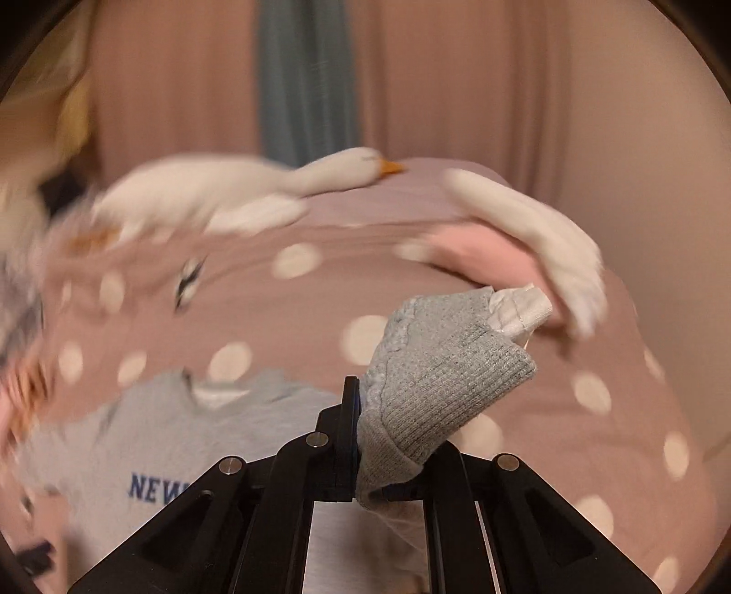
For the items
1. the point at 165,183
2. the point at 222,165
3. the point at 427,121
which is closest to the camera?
the point at 165,183

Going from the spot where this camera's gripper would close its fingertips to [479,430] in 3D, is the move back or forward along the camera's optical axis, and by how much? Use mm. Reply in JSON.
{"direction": "forward", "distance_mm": 170}

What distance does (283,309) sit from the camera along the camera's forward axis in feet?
1.328

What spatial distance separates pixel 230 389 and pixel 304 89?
99.4cm

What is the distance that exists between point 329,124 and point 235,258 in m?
0.721

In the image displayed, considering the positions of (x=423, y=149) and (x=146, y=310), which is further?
(x=423, y=149)

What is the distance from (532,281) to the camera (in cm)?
32.6

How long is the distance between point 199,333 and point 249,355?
0.344ft

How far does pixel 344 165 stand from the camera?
2.302ft

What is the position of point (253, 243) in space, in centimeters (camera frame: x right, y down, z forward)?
(-20.3, -13.3, 48.7)

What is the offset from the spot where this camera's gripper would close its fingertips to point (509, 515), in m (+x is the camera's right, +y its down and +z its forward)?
(0.033, 0.011, -0.081)

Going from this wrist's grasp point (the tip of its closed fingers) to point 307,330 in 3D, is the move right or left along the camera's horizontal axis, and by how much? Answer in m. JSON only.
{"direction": "left", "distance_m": 0.080}

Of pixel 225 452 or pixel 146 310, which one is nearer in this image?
pixel 225 452

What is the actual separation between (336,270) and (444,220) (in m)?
0.336

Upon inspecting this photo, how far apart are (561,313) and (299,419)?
1.186ft

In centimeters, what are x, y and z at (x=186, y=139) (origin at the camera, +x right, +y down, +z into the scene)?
(-73.2, -72.6, 83.3)

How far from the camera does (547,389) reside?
32.8 centimetres

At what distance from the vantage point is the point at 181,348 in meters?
0.396

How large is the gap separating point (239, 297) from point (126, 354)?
0.261 metres

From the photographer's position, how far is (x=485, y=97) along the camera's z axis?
0.757 meters

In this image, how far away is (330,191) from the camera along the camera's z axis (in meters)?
0.702

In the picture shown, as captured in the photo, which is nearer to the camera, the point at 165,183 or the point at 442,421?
the point at 442,421

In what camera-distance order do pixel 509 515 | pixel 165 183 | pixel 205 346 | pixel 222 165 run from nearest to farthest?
pixel 509 515
pixel 205 346
pixel 165 183
pixel 222 165

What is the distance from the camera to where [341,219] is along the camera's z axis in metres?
0.628

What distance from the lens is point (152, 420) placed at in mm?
301

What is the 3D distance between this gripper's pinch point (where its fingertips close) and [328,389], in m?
0.236

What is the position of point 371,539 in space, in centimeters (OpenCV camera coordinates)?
(0.7, 21.6, 21.3)
